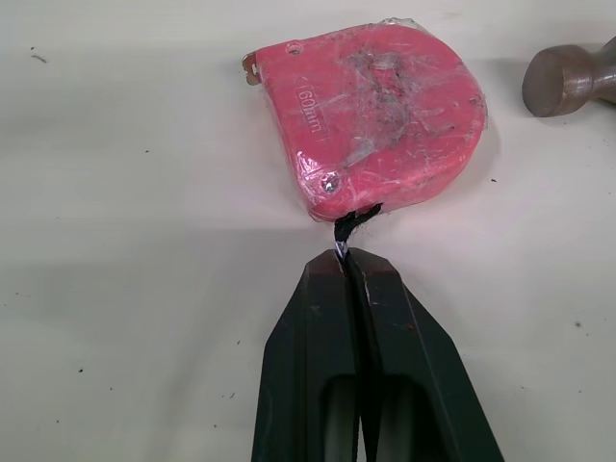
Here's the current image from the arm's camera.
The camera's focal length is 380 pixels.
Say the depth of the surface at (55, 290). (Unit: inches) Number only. 4.0
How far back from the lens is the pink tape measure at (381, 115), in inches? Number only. 3.8
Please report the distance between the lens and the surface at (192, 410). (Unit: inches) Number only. 3.6
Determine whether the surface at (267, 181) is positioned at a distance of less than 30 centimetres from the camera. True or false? True
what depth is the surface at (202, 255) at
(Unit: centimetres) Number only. 10.5
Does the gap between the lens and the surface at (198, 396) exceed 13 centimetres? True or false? False
